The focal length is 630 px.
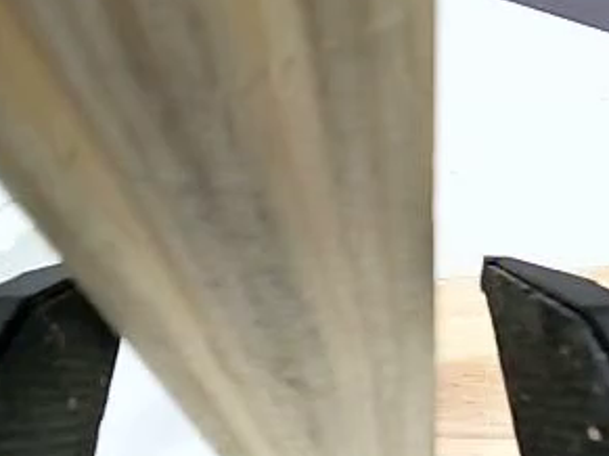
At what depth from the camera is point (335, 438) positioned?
9.8 cm

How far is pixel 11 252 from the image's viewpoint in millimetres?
356

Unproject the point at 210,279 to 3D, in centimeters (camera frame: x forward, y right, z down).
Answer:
(6.9, -1.0, 0.6)

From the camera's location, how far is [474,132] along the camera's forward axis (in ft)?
1.292

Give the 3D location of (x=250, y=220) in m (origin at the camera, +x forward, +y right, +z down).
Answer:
(0.063, -0.005, -0.001)

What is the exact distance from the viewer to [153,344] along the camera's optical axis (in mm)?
80

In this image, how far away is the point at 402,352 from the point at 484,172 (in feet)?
0.973

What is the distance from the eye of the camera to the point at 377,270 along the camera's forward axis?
0.072 m

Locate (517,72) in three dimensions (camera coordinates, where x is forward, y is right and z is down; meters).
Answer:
(0.443, 0.150, -0.110)

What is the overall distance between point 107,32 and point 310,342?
0.045m

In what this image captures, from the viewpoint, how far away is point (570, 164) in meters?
0.359

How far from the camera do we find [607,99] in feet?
1.328

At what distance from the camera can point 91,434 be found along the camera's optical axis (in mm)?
83

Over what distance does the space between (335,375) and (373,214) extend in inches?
1.13

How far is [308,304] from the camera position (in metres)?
0.074
